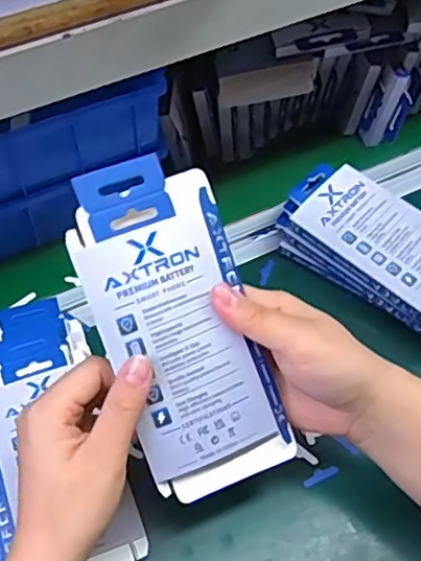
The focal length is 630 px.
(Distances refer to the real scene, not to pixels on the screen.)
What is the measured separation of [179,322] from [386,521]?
20.5 cm

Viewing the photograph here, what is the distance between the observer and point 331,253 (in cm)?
48.9

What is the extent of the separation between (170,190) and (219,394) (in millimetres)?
116

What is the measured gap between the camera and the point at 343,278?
1.623 ft

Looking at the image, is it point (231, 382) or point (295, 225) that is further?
point (295, 225)

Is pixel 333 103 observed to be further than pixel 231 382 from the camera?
Yes

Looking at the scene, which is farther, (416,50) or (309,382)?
(416,50)

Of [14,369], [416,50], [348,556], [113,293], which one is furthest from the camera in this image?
[416,50]

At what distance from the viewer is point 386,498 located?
417mm

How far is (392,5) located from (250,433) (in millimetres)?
360

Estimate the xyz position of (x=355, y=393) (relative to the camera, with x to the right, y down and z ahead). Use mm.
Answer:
(80, 63, 349)

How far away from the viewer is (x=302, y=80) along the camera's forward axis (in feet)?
1.713

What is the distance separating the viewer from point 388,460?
14.78 inches

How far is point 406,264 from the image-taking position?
481mm

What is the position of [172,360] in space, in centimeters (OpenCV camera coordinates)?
(-2.1, 4.4, 33.7)

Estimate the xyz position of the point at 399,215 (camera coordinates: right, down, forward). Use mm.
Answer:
(148, -50, 506)

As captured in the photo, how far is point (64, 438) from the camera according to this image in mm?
317

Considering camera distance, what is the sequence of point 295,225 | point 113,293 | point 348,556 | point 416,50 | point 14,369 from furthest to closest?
point 416,50
point 295,225
point 14,369
point 348,556
point 113,293

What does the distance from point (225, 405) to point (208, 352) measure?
0.103ft

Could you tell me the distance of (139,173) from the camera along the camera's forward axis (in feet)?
1.113

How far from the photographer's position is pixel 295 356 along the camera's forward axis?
1.114ft

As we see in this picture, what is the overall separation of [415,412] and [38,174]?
0.311 m

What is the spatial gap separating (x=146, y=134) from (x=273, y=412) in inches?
9.69
